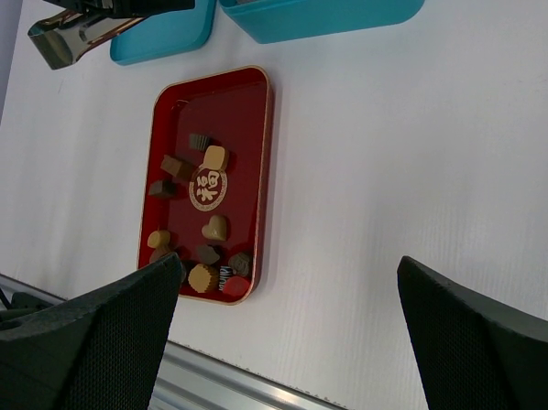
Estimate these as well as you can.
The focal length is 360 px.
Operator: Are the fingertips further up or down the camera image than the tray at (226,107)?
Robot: down
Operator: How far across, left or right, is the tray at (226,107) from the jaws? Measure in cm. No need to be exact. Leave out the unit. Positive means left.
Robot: 7
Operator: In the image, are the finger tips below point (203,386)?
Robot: no
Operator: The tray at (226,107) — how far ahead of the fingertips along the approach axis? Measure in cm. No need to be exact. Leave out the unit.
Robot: 27
